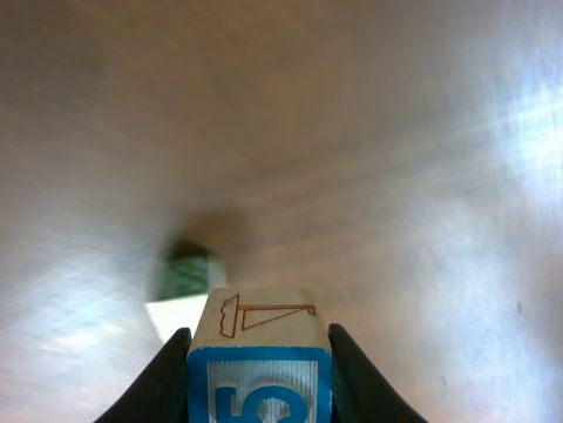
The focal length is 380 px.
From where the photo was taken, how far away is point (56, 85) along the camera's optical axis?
146 mm

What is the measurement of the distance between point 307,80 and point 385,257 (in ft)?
0.36

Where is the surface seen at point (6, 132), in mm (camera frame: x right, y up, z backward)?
(-115, 33, -152)

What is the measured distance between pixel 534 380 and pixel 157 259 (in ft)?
0.99

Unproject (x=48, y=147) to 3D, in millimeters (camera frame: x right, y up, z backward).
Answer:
(-100, 27, -158)

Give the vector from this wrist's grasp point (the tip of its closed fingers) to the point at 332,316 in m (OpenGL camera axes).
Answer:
(0.036, -0.030, -0.140)

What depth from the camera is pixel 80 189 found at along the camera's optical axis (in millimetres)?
170

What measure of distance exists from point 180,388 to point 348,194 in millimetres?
136

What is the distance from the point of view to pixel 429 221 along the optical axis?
0.675ft

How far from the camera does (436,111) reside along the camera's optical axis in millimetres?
174

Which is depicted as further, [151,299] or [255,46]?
[151,299]

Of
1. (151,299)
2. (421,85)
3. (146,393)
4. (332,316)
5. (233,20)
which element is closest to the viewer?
(146,393)

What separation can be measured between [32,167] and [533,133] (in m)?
0.23

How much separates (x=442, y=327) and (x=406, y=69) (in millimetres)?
172

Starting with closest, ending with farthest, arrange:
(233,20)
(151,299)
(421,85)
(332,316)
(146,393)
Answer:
1. (146,393)
2. (233,20)
3. (421,85)
4. (151,299)
5. (332,316)

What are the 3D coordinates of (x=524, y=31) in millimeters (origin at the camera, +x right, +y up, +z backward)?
(100, 74, -160)

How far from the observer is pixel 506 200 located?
0.20 m

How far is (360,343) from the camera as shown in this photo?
25.2 centimetres

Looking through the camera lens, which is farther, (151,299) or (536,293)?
(536,293)

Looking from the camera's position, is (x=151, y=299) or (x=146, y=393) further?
(x=151, y=299)

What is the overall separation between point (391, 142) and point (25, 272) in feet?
0.63

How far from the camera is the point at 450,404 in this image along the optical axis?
30.6cm

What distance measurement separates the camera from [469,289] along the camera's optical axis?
23.7 cm

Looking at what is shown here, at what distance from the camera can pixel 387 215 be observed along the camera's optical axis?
20.0 centimetres

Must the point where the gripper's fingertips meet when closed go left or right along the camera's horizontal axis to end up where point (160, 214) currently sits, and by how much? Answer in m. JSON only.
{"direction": "left", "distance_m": 0.053}

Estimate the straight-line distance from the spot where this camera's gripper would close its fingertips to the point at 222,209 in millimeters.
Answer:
99

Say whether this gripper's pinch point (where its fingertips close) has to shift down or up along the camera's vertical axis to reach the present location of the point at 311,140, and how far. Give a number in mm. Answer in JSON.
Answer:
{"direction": "up", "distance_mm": 66}
